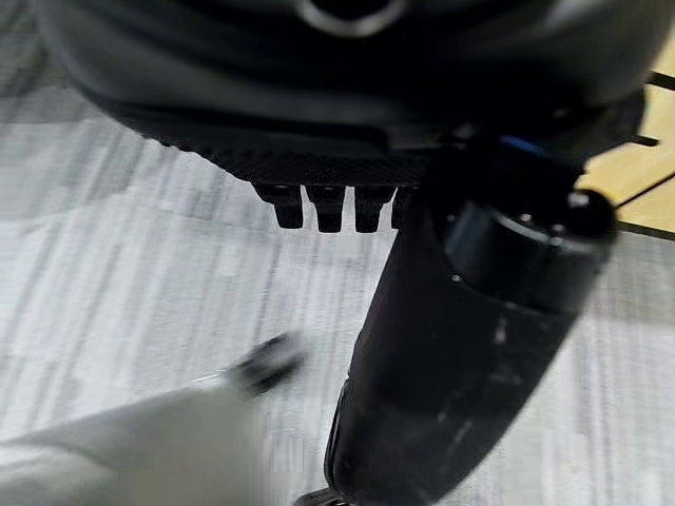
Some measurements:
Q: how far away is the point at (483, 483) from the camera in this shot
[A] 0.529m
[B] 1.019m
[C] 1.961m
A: [A] 0.529m
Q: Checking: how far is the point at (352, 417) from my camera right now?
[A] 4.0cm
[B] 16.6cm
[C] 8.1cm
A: [C] 8.1cm
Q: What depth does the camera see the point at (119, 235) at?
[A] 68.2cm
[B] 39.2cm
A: [A] 68.2cm
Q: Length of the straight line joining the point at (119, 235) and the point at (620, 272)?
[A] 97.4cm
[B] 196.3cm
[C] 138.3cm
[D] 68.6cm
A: [A] 97.4cm
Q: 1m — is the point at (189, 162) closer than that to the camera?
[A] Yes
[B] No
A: [A] Yes
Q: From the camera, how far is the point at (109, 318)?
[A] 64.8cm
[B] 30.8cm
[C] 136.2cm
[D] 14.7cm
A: [A] 64.8cm
